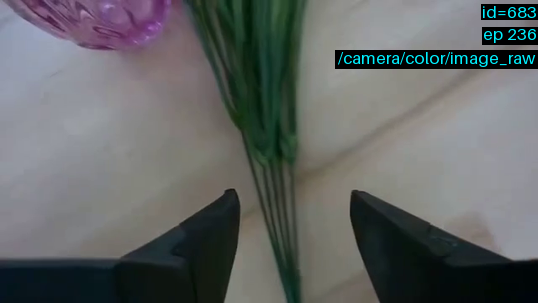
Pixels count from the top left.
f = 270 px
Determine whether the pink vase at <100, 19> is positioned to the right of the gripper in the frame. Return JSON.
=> {"result": false}
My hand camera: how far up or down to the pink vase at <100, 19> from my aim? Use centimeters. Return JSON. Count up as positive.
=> {"up_cm": 6.8}
